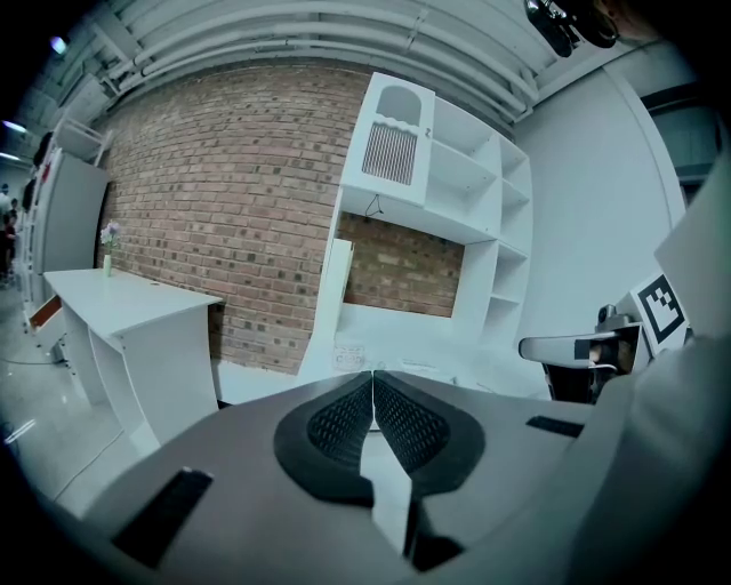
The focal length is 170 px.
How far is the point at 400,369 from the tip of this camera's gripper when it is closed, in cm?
24.2

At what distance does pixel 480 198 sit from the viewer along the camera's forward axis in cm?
75.7

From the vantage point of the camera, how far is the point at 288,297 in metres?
0.82

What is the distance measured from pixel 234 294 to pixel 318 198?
65.2 cm

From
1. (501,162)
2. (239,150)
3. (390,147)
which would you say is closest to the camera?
(390,147)

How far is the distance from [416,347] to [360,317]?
0.31m

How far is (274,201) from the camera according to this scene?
0.75m

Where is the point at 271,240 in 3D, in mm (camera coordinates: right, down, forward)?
(-476, -250, 772)

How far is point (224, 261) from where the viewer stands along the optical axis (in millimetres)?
734

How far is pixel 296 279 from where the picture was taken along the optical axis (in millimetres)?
819

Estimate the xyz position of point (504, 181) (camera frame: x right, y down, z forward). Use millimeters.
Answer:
(669, -540, 630)

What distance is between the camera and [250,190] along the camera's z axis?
71.5cm

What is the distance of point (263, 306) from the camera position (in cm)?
80.2

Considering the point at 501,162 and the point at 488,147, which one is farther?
the point at 501,162

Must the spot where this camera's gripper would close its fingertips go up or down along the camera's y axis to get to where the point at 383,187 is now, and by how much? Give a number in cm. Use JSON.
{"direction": "up", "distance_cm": 40.0}

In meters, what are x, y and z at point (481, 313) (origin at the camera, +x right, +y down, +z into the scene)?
(0.520, 0.104, 0.705)

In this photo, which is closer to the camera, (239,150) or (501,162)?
(239,150)

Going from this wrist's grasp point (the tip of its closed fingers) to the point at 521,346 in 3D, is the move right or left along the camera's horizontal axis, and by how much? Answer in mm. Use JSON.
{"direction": "right", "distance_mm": 162}

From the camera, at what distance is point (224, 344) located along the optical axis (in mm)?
775

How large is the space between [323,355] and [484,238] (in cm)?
82.0

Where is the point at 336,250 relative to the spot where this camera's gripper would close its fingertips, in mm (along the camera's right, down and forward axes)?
(-104, -177, 405)

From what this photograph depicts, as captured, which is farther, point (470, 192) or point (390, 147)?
point (470, 192)

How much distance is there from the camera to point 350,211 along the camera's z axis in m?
0.78

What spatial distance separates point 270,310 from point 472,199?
1.24 m

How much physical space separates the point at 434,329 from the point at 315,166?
106.5 cm

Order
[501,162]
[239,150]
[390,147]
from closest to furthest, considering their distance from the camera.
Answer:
[390,147] < [239,150] < [501,162]

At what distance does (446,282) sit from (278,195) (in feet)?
3.40
